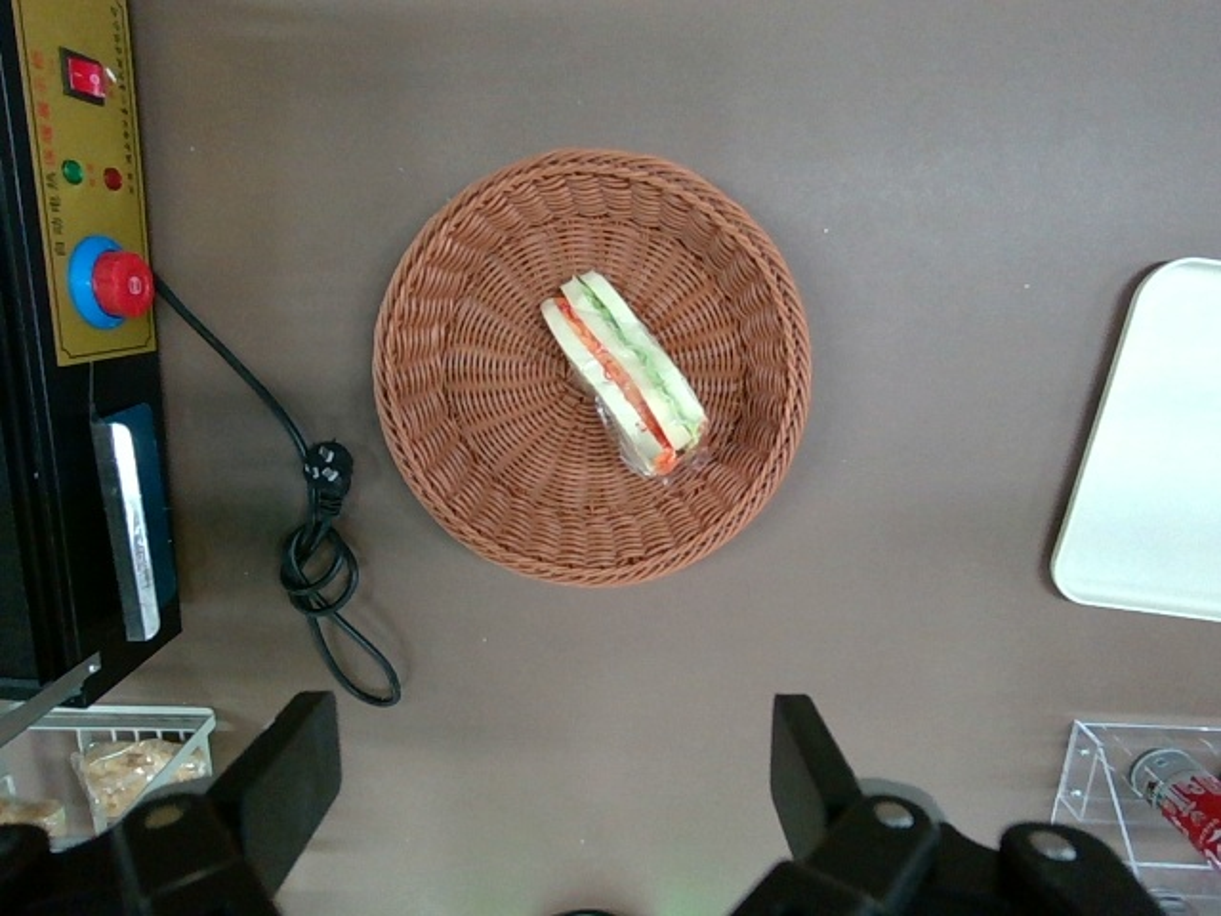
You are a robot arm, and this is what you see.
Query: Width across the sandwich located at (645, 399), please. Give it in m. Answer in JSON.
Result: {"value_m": 0.051}
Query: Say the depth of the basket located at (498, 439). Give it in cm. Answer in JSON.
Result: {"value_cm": 54.9}
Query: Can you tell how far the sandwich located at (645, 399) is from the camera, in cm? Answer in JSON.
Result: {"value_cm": 44.6}
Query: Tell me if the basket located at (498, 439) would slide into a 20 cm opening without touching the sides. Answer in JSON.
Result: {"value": false}
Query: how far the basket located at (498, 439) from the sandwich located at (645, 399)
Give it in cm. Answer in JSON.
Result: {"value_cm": 14.9}
